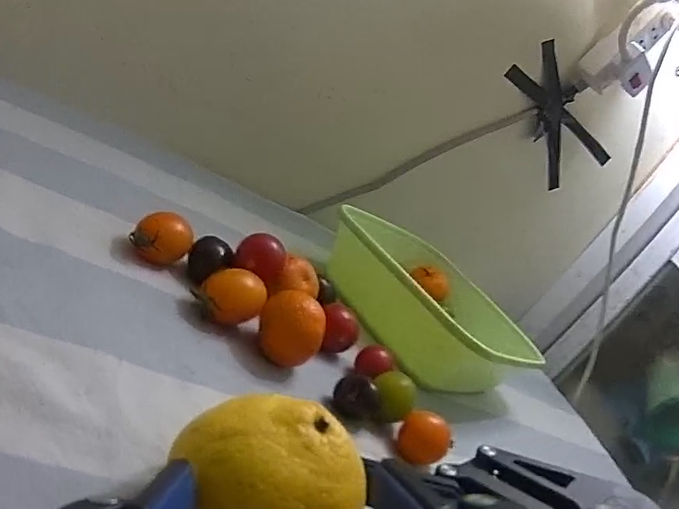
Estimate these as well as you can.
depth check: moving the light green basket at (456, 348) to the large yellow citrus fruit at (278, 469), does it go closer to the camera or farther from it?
closer

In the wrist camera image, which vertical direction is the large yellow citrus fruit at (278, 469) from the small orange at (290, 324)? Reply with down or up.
down

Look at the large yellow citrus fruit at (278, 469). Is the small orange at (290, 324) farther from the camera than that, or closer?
farther

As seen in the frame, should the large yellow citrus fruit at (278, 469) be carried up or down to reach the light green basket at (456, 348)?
up

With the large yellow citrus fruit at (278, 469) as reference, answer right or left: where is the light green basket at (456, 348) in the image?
right

